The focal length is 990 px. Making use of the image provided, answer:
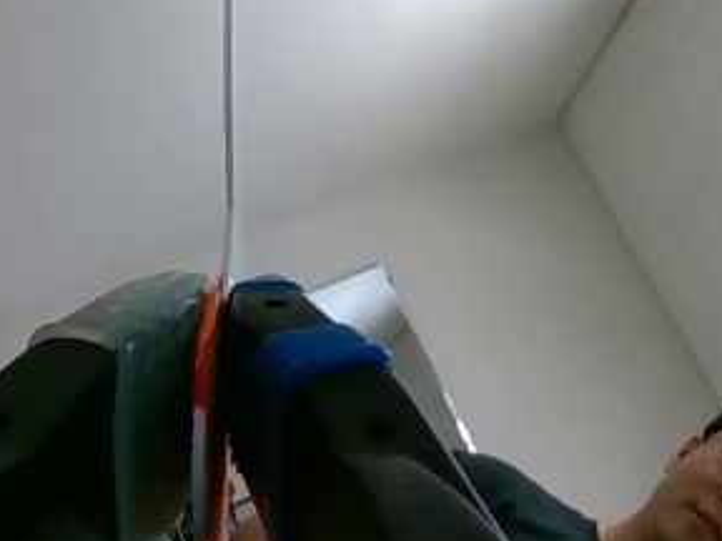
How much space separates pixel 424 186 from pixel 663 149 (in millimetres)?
628

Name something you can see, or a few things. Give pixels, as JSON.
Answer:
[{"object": "thin sheet", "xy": [229, 118]}]

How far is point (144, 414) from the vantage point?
0.102m

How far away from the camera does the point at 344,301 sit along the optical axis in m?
2.620

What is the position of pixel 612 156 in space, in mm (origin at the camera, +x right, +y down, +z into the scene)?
(657, -298, 2613)

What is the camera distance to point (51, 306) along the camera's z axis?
2.390m

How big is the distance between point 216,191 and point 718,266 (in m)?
1.213

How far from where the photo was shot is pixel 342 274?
2613mm

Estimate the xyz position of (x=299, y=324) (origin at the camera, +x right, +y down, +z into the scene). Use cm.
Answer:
(-0.7, 0.6, 10.8)

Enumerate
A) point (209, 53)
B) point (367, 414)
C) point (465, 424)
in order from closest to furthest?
point (367, 414)
point (209, 53)
point (465, 424)

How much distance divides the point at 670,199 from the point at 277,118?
3.398 feet

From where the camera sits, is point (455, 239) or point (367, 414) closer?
point (367, 414)

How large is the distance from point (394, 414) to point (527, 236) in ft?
8.711

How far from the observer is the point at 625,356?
2.664 metres

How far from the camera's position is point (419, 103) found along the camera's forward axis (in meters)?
2.293

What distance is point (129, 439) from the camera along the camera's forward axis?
0.099m

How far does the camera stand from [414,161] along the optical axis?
2572 mm

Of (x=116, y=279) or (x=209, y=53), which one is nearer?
(x=209, y=53)
